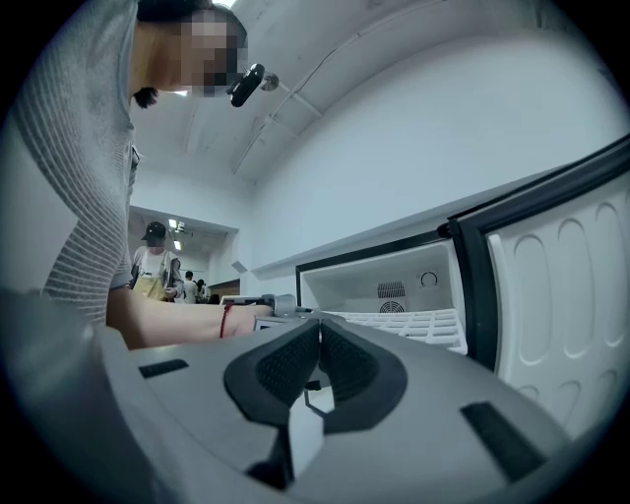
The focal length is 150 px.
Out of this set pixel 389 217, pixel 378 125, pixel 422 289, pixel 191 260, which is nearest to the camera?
pixel 422 289

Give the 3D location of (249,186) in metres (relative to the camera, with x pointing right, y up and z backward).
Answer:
(-1.300, 1.177, -2.550)

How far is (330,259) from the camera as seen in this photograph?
1.242ft

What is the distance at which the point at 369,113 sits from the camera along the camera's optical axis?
1.00 meters

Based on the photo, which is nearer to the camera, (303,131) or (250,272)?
(303,131)

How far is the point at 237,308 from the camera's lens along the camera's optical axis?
0.497ft

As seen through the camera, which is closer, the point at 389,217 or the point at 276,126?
the point at 389,217

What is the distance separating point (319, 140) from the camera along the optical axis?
1425 mm

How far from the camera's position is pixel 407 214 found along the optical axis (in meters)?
0.76

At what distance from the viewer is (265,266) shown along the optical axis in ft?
6.04

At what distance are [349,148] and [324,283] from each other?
3.846 feet

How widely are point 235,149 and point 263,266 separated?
6.784 ft

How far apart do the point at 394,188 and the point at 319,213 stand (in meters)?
0.63

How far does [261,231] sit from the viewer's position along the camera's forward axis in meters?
2.02

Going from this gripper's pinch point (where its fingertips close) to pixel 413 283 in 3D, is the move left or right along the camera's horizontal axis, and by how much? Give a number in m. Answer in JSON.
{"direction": "right", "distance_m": 0.295}

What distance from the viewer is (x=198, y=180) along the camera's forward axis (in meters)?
1.90

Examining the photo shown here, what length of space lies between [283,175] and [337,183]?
100.4cm

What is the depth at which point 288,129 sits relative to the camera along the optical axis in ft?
5.29

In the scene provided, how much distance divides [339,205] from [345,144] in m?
0.60

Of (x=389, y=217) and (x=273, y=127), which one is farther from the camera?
(x=273, y=127)

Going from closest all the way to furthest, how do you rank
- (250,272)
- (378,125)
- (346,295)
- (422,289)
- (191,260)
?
(422,289) → (346,295) → (378,125) → (250,272) → (191,260)

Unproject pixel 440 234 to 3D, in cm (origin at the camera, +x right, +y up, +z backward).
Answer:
(20.4, 2.3, -20.8)

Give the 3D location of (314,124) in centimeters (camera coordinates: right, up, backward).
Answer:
(-5.0, 156.4, -155.6)

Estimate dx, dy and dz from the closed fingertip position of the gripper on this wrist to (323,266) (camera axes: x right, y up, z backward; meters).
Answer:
(0.020, 0.007, -0.285)

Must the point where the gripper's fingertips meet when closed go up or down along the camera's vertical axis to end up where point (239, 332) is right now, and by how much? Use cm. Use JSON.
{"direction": "down", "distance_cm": 3.2}

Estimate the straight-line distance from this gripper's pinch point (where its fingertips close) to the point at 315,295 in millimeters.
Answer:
369

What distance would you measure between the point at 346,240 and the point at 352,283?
0.57 meters
